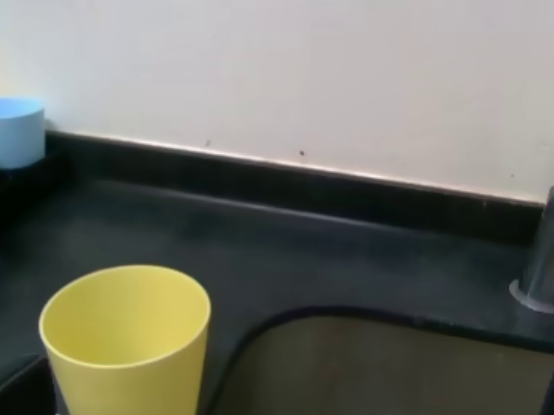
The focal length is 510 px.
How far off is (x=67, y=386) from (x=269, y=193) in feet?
1.036

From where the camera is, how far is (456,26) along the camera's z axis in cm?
43.6

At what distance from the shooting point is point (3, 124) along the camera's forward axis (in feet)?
1.524

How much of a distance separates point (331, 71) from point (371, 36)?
4.8cm

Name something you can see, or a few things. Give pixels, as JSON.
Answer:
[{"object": "yellow cup", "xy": [127, 358]}]

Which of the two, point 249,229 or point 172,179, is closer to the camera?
point 249,229

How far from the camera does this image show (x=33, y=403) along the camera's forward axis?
91 mm

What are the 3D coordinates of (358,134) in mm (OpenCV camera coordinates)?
(81, -71, 494)

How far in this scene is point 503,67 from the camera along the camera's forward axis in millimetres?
440

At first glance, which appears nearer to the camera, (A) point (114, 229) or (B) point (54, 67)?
(A) point (114, 229)

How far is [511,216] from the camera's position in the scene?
0.473 m

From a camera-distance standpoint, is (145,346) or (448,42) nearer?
(145,346)

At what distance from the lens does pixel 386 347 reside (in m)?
0.373

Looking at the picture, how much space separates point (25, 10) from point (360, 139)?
14.12 inches

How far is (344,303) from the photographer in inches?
15.14

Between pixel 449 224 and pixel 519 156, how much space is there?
9.1 cm

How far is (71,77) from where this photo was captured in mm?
537

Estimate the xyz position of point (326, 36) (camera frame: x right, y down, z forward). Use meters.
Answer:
(0.046, -0.157, 0.464)
